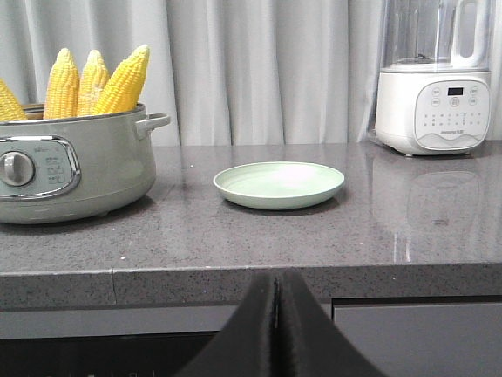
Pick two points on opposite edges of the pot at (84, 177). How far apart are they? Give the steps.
Real span ≈ 12.3 cm
Edge pixels: (84, 117), (85, 216)
Apparent span = √((85 - 84)² + (216 - 117)²) = 99 px
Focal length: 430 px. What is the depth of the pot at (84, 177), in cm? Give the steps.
Depth = focal length × real span / apparent span = 430 × 12.3 / 99 = 53.4 cm
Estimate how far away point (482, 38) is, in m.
0.82
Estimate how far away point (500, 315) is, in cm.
47.6
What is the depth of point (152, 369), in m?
0.49
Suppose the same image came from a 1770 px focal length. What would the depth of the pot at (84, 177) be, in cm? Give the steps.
Depth = focal length × real span / apparent span = 1770 × 12.3 / 99 = 219.9 cm
